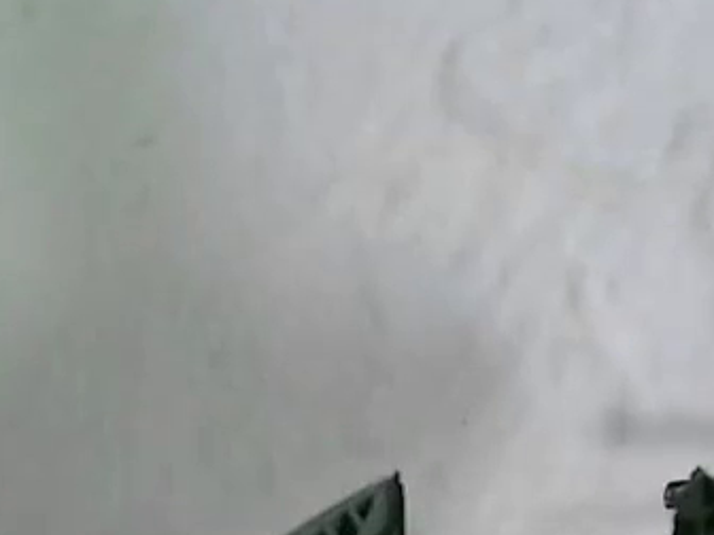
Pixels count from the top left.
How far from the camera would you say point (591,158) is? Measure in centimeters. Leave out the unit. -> 18.1
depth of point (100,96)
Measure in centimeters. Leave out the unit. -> 20.3
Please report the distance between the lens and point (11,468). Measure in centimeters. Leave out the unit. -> 18.5
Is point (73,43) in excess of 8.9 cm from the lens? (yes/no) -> yes
